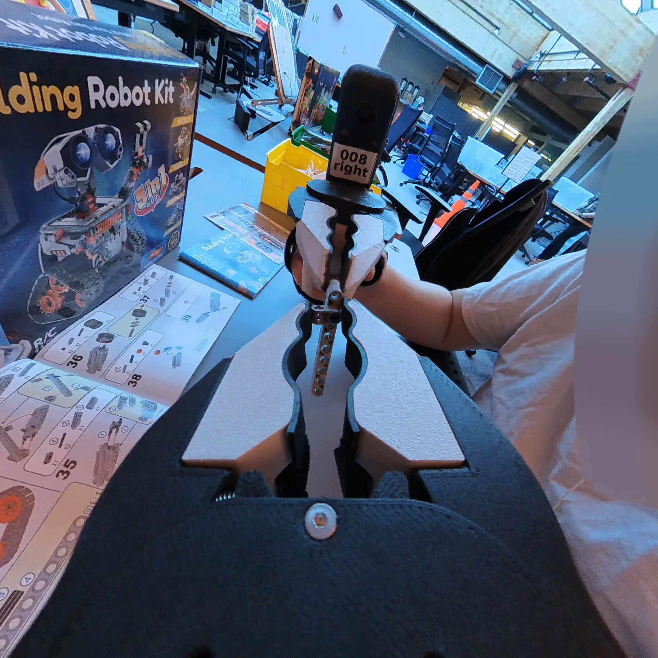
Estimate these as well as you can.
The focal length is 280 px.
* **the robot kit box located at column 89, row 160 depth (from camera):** 21cm.
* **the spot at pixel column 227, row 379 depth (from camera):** 9cm.
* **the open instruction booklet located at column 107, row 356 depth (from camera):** 27cm.
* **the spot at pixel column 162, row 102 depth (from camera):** 25cm.
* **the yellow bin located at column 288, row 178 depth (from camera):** 59cm.
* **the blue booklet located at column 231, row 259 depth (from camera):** 45cm.
